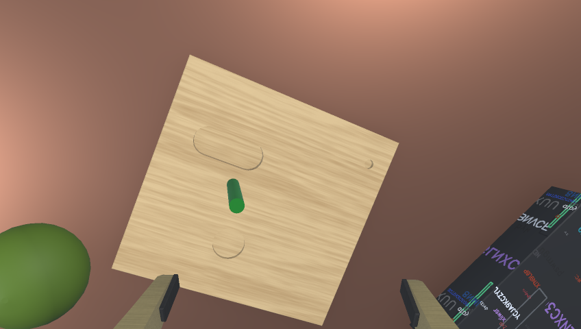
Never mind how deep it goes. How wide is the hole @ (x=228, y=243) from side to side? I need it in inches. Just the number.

1.0

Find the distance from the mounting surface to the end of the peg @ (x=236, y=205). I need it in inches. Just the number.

2.4

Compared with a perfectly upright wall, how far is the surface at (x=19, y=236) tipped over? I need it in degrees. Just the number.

22

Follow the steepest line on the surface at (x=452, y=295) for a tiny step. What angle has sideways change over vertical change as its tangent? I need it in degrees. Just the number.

0

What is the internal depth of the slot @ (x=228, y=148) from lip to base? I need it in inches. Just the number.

0.3

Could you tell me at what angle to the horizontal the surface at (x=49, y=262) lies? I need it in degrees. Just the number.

50

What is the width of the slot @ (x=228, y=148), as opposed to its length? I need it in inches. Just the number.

0.9

